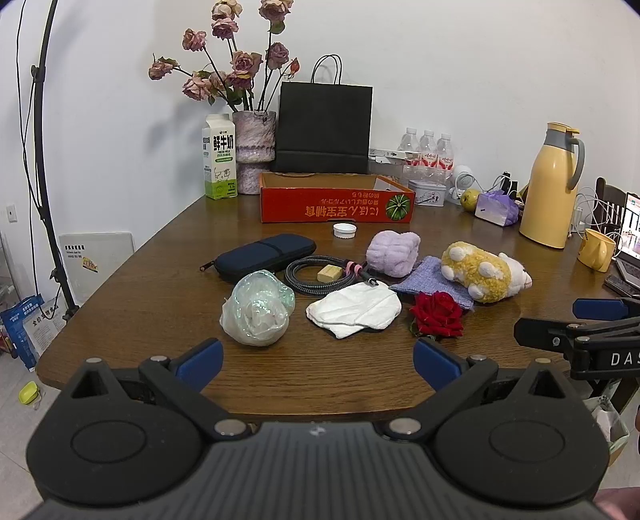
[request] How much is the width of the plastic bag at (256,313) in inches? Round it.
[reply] 2 inches
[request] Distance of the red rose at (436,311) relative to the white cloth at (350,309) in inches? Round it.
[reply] 3 inches
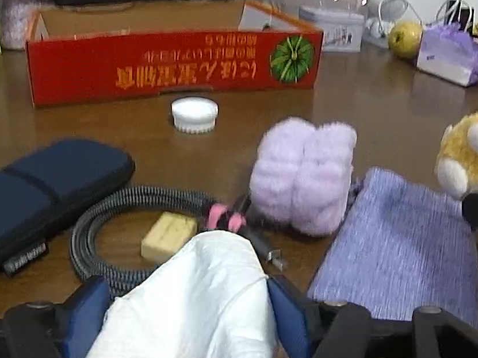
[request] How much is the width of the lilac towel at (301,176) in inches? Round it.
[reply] 2 inches
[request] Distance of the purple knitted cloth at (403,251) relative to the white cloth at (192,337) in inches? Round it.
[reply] 7 inches
